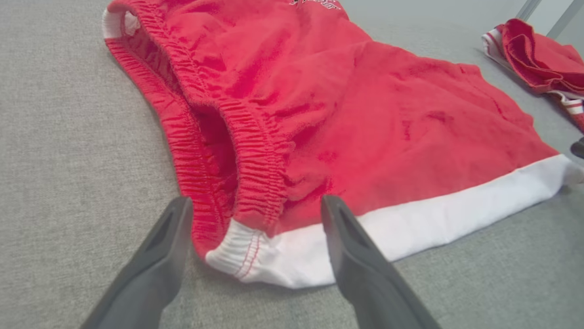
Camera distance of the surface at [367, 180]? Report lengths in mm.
178mm
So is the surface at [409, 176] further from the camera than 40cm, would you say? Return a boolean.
False
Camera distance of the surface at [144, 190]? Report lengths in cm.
14.6cm
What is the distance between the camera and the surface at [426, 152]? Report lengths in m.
0.204m
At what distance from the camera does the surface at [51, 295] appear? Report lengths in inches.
4.2in
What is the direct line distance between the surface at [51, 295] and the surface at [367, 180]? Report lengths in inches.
6.0in
